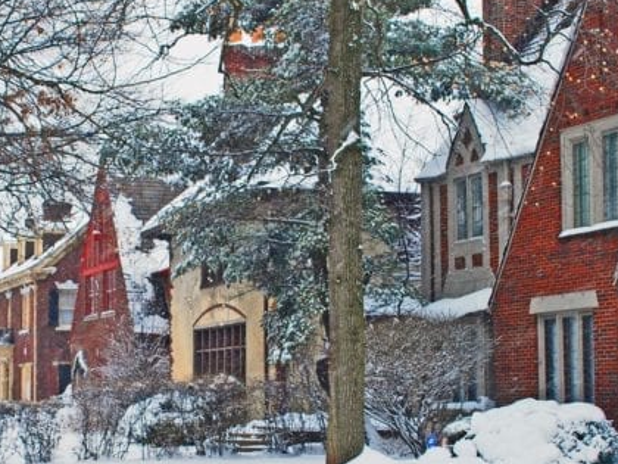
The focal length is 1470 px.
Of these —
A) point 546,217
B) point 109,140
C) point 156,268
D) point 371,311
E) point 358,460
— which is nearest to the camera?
point 109,140

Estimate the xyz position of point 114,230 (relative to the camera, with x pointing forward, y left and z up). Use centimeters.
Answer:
(4503, 595, 4)

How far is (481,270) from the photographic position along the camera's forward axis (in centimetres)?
2792

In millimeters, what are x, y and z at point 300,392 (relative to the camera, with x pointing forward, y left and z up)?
(26489, 145, -2881)

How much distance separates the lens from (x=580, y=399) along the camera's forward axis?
77.3 ft

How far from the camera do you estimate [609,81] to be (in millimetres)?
23015

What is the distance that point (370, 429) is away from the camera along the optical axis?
89.9 ft

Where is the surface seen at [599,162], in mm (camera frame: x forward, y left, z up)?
(23252, -4592, 1093)

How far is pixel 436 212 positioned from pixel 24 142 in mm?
17018

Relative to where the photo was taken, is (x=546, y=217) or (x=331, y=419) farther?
(x=546, y=217)

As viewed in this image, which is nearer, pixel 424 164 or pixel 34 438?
pixel 34 438

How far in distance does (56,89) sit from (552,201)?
14.6m

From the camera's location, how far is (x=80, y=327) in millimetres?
48423

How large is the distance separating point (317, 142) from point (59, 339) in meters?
29.6

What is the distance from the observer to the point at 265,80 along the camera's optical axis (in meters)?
26.7

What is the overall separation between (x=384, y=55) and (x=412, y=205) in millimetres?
9807

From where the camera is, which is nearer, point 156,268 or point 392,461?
point 392,461

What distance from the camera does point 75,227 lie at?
55371mm

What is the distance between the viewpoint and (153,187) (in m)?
46.1

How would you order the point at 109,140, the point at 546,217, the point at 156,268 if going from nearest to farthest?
the point at 109,140 → the point at 546,217 → the point at 156,268

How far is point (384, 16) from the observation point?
2549 centimetres

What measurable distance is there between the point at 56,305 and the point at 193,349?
660 inches

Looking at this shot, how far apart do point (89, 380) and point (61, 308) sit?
13156 millimetres
